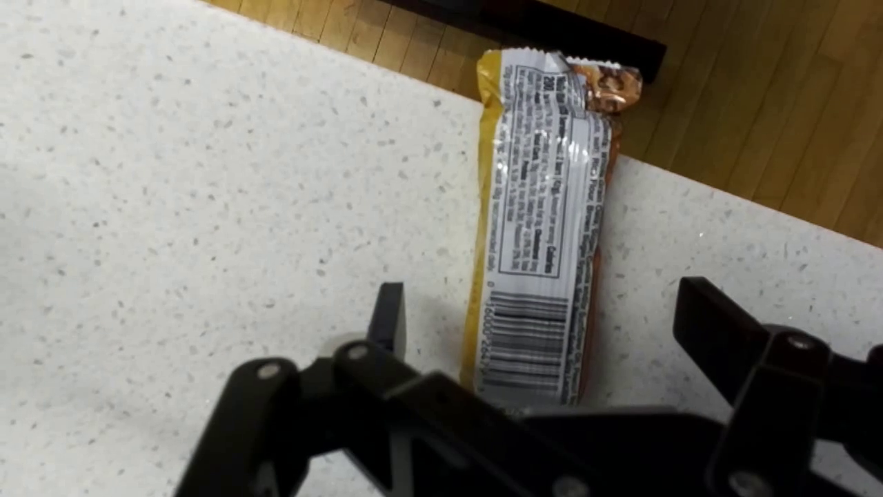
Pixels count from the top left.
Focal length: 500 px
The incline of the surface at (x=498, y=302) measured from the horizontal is 11 degrees.
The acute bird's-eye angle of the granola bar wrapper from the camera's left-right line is 87 degrees.
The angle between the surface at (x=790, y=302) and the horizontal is 0 degrees.
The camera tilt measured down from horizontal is 83 degrees.
